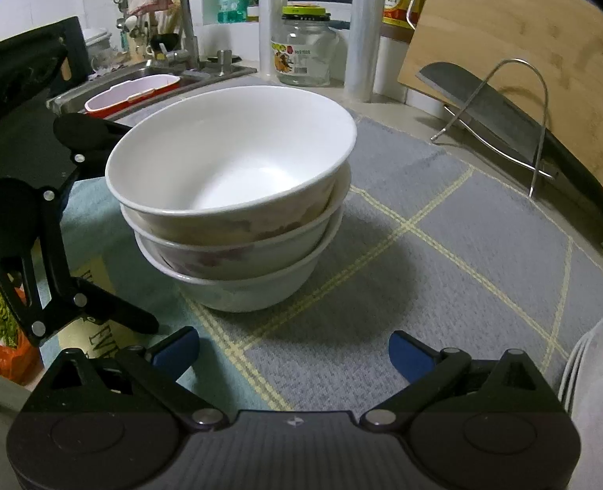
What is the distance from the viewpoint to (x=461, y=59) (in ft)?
0.879

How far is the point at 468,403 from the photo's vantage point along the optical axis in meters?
0.052

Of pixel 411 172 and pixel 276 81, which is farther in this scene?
pixel 276 81

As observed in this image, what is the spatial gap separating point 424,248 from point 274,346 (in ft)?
0.419

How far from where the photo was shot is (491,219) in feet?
0.758

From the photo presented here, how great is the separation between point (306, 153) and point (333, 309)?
89mm

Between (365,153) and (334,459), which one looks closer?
(334,459)

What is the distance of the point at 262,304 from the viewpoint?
0.460 ft

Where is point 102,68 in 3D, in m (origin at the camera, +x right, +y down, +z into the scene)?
(-0.739, -0.686, 0.767)

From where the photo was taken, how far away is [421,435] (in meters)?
0.043

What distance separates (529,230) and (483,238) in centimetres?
7.6

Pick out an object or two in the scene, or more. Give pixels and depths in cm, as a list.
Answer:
- mat (442, 277): 18.4 cm

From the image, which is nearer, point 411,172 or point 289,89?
point 289,89

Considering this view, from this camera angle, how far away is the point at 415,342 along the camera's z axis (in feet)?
0.377

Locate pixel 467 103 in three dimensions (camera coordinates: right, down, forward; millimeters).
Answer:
(198, -172, 281)

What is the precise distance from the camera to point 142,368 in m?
0.073

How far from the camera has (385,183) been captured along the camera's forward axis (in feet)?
0.834

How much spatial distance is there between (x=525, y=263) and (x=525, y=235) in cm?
4.2
